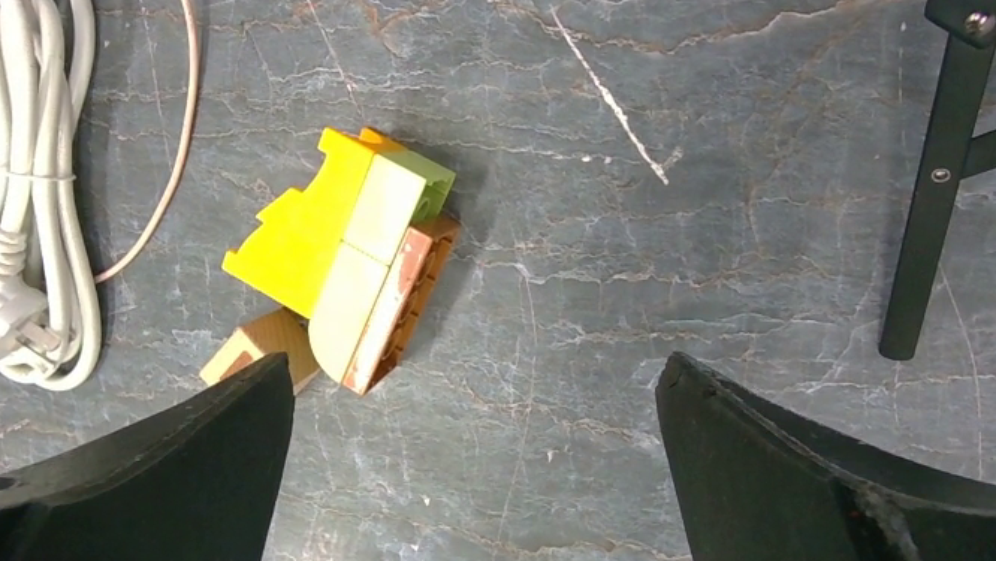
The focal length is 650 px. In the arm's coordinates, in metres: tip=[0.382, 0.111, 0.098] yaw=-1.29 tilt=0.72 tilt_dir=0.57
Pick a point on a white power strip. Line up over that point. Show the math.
White power strip: at (29, 313)
Where the gripper would land: (537, 289)
Error right in the picture ~ -0.207 m
Error up in the picture ~ -0.015 m
Picture right, in the arm's axes = (cos(yaw), sin(yaw)) = (cos(-1.29), sin(-1.29)) = (0.277, -0.961)
Picture up, in the arm's axes = (-sin(yaw), cos(yaw)) = (0.961, 0.277)
Move = error right * picture right + error up * picture up = -0.207 * (0.277, -0.961) + (-0.015) * (0.961, 0.277) = (-0.072, 0.195) m
Goal = tip + move = (0.382, 0.111) + (-0.072, 0.195) = (0.310, 0.306) m
Distance to move = sqrt((-0.072)**2 + 0.195**2) = 0.208 m
Lined up before moving (within 0.02 m)? 0.208 >= 0.02, so no
